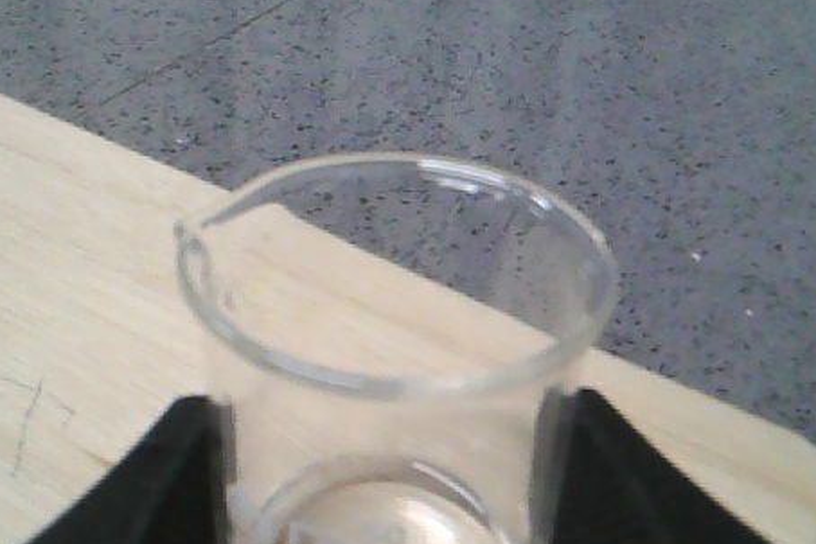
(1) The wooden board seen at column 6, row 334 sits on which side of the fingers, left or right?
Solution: left
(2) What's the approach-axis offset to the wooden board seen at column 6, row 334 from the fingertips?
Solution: about 2.1 inches
